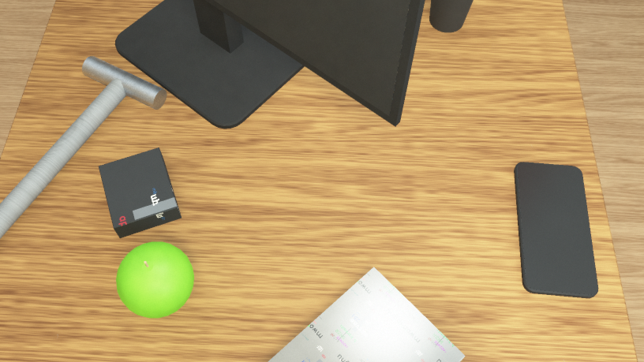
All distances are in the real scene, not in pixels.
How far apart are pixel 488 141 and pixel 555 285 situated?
0.189 m

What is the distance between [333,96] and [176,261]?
29.9cm

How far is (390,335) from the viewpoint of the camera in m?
0.616

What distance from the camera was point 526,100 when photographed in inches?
30.87

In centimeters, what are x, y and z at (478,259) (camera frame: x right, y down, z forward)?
(16.8, 8.4, 67.8)

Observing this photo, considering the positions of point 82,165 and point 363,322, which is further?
point 82,165

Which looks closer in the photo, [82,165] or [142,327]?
[142,327]

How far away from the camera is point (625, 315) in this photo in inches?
25.58

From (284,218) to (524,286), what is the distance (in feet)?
0.869

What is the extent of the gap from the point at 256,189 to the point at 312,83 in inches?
6.52

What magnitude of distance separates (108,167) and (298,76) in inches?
10.29

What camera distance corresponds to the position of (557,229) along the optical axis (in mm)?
688

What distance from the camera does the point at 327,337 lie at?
61.4cm

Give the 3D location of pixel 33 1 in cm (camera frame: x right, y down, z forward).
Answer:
(-87.5, -54.3, 188.2)

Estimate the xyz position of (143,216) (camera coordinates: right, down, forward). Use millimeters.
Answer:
(-191, 38, 669)

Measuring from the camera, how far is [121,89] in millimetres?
760

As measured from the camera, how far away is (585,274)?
662mm

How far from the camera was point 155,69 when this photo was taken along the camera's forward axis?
79.1 cm

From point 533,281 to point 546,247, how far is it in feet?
0.146

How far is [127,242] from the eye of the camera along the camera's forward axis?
26.89 inches
